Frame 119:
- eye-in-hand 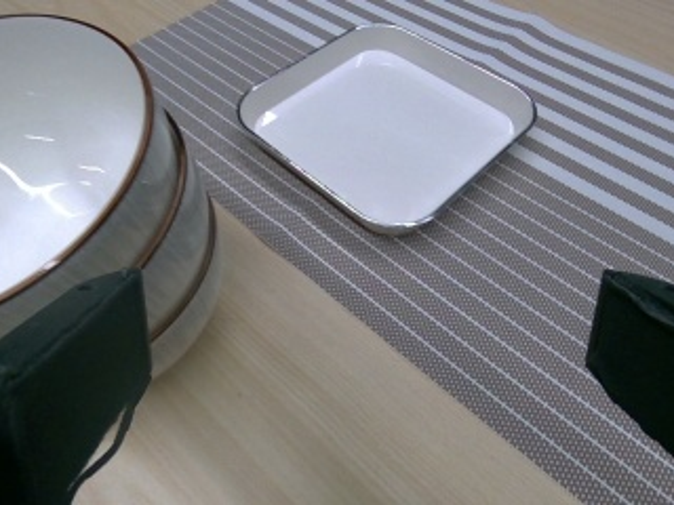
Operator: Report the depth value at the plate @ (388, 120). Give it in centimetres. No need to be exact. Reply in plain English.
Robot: About 31 cm from the camera.
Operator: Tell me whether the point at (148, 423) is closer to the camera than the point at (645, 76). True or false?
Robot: true
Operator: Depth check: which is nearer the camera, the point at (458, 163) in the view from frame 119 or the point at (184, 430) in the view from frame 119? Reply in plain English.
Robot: Closer: the point at (184, 430) in the view from frame 119
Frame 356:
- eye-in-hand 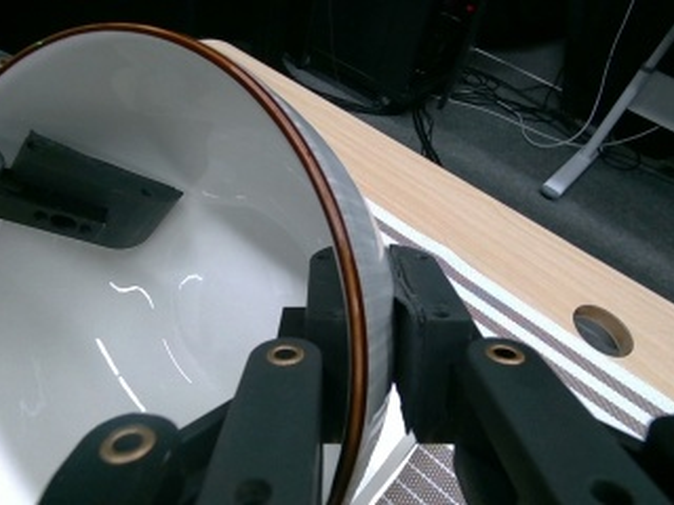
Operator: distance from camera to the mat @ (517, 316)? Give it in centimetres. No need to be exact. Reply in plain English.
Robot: Around 37 cm.
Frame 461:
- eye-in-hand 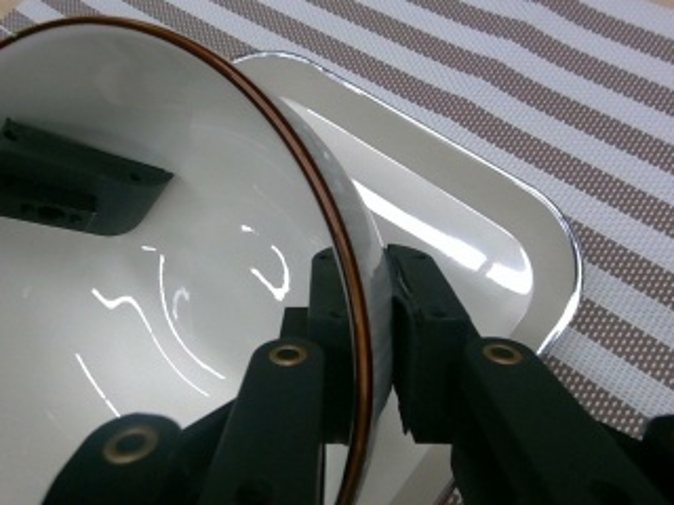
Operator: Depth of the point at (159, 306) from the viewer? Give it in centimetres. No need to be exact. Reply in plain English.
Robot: About 15 cm.
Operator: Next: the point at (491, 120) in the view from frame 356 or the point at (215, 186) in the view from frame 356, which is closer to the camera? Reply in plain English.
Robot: Pretty sure it's the point at (215, 186) in the view from frame 356.
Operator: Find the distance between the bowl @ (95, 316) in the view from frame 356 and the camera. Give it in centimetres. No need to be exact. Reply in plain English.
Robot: Depth: 15 cm.
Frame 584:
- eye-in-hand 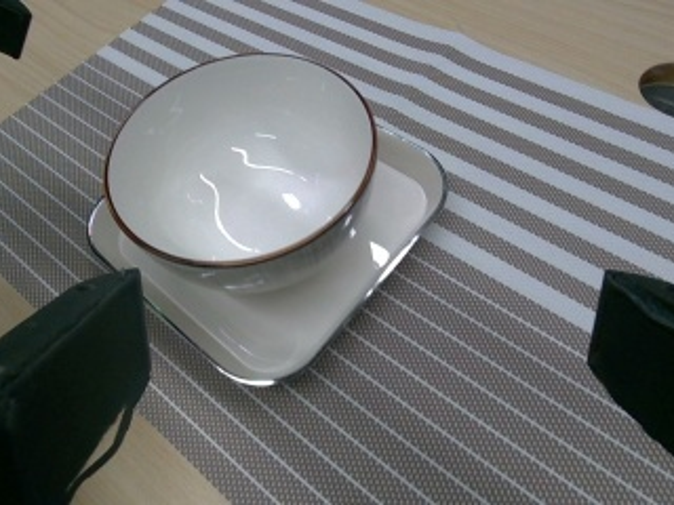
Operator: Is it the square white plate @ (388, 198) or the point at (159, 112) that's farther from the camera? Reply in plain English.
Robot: The farther one is the square white plate @ (388, 198).
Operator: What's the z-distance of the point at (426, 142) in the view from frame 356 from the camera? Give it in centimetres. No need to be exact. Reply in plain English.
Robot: I'd estimate 169 cm.
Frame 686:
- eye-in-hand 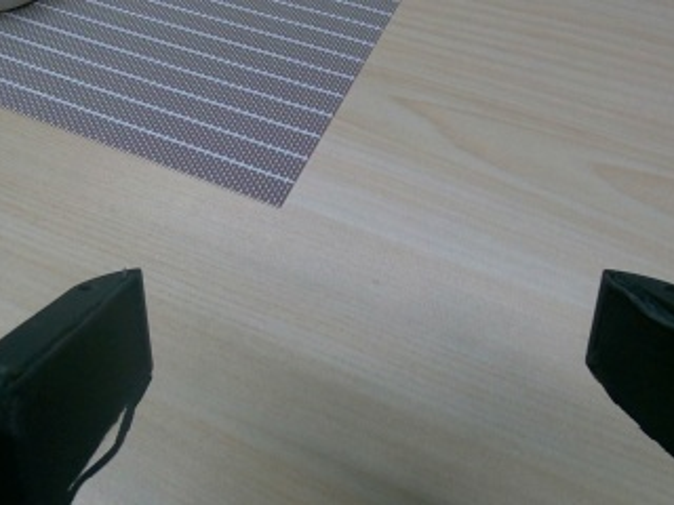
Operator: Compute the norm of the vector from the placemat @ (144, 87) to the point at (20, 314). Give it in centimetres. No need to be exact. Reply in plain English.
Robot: Close to 11 cm.
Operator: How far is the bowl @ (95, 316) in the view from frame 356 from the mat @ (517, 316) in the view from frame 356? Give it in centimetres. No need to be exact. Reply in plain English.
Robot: roughly 31 cm
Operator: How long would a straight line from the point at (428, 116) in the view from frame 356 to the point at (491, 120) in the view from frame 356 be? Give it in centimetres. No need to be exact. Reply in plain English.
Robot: Roughly 31 cm in a straight line.
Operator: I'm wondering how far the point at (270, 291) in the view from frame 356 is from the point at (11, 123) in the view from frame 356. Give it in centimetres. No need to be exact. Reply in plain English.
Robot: Estimated: 8 cm.
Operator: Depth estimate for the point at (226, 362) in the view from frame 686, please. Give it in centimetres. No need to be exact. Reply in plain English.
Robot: Estimated at 14 cm.
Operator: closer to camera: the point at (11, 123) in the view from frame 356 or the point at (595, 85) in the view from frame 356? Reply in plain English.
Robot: The point at (11, 123) in the view from frame 356 is in front.
